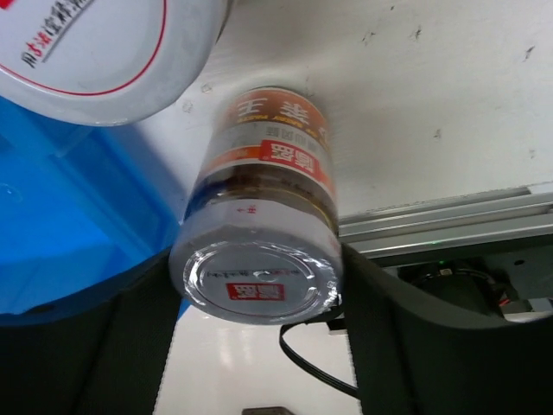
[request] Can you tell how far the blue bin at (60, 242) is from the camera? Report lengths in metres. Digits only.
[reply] 0.258
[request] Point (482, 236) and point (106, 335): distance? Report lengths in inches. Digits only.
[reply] 9.3
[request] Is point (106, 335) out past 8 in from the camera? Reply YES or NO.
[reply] NO
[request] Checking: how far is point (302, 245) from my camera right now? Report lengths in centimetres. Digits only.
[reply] 10.2
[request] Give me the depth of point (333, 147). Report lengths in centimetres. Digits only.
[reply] 18.6
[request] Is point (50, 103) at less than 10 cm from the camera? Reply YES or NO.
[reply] YES
